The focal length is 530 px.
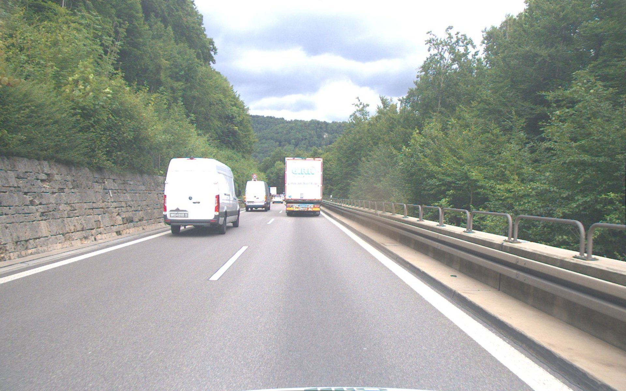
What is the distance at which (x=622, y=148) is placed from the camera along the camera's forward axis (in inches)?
544

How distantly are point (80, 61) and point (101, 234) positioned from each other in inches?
229

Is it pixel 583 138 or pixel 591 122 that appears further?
pixel 583 138

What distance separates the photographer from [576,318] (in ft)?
19.0

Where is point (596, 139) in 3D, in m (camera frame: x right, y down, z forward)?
(7.85, -1.42, 14.81)

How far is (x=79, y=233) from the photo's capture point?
14931 millimetres

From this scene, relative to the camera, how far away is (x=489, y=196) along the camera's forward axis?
24365 mm

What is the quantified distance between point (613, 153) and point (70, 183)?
1569 centimetres

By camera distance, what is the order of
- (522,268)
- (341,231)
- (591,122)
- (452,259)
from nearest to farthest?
(522,268) < (452,259) < (591,122) < (341,231)

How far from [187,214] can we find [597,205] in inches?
481

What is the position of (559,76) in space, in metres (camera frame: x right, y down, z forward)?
(13.75, -6.30, 30.01)

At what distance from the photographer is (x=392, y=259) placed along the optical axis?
12.6 metres

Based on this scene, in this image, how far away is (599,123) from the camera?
15358 millimetres

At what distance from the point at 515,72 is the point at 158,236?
77.2 ft

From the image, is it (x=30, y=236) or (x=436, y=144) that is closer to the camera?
(x=30, y=236)

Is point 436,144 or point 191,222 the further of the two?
point 436,144

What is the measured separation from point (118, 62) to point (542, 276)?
670 inches

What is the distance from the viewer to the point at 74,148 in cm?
1558

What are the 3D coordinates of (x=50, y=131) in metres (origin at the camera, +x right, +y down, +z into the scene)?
(-7.25, -1.57, 14.27)

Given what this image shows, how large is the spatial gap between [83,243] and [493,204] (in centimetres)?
1716

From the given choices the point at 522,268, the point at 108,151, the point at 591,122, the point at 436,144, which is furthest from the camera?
the point at 436,144

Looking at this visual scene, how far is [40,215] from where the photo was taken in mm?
12950

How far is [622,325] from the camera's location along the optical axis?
16.5 feet
